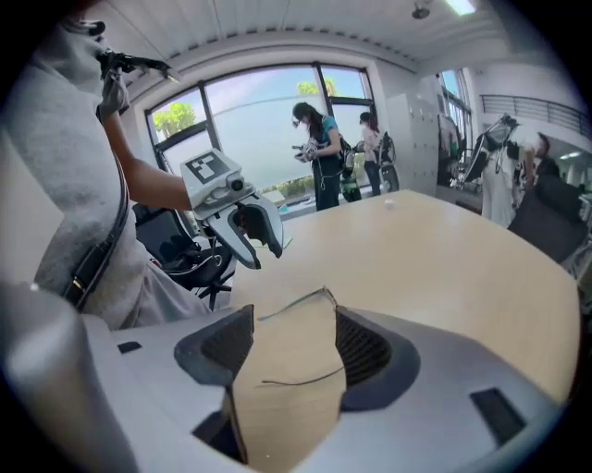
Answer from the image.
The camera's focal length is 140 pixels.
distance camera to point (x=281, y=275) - 36 centimetres.
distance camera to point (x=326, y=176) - 133 centimetres.
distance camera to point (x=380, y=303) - 23 centimetres.
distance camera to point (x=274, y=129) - 166 centimetres.
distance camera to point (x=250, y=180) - 191 centimetres.
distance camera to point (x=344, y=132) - 184 centimetres.
